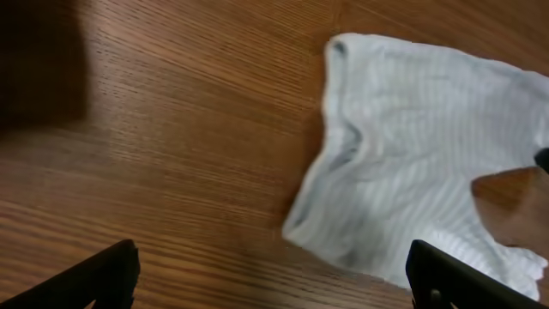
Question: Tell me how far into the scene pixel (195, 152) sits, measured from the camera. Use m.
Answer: 0.204

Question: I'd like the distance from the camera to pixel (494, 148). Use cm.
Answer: 27.6

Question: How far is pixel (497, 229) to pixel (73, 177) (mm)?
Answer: 383

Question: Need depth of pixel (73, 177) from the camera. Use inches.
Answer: 7.3

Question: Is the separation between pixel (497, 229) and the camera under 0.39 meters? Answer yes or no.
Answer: yes

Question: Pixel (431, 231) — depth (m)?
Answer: 0.262

